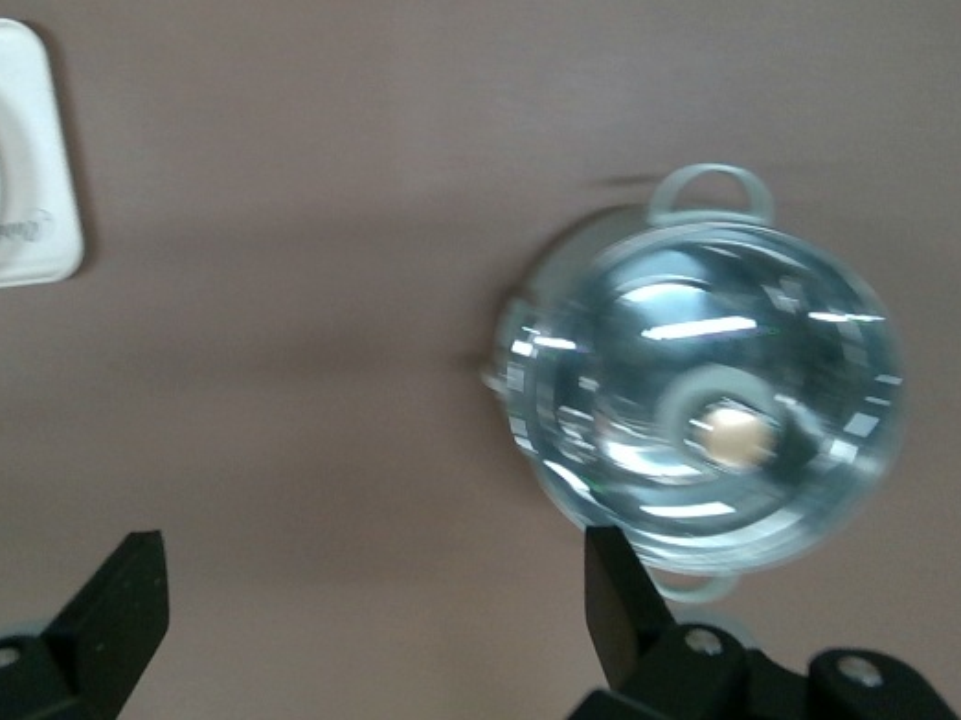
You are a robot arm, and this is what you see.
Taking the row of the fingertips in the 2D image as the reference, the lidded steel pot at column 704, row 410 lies above it.
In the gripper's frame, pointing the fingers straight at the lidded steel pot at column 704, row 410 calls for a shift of 18 centimetres to the right and 5 centimetres down.
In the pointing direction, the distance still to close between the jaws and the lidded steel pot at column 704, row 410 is 26 centimetres.
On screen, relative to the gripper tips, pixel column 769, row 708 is lower.
